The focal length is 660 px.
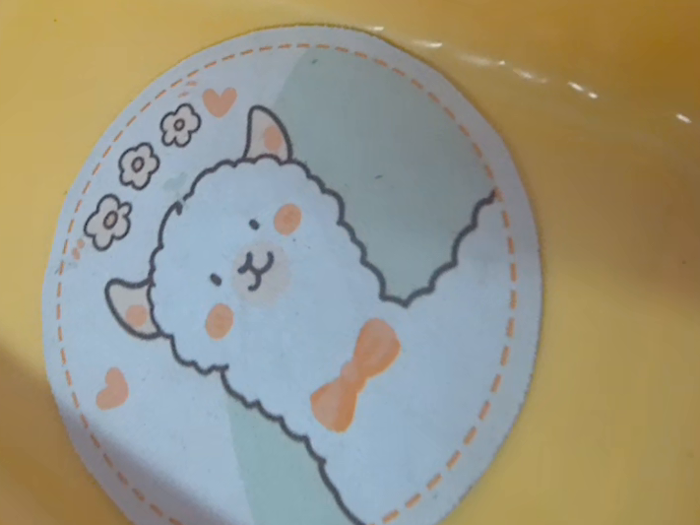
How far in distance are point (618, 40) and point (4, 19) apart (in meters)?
0.258

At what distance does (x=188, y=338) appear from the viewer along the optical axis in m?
0.228

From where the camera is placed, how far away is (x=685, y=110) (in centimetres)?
21.8

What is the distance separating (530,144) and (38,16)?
22.0 cm

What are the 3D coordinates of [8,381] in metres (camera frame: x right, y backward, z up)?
(-0.131, -0.243, -0.043)

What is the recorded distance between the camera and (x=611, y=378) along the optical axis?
0.697 feet

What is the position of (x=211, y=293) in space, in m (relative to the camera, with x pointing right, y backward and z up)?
(-0.049, -0.229, -0.009)

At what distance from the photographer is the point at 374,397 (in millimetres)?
215

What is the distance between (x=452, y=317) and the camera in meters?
0.217

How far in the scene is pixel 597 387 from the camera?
0.697 ft

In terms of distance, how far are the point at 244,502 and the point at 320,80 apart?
13.4cm

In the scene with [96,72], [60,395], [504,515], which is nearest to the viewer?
[504,515]

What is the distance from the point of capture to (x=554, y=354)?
0.707 ft

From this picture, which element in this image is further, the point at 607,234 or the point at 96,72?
the point at 96,72

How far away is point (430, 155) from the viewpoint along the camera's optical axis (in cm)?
22.7

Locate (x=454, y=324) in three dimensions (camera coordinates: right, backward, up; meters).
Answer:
(0.029, -0.217, -0.016)

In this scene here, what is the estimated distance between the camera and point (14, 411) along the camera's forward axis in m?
0.240

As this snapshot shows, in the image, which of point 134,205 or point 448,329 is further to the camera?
point 134,205

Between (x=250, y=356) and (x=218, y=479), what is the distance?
3.6 cm

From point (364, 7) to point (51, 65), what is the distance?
0.144 meters

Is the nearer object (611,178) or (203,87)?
(611,178)

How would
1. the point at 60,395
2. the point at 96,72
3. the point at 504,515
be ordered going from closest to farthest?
the point at 504,515, the point at 60,395, the point at 96,72

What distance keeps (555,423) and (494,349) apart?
2.3 cm
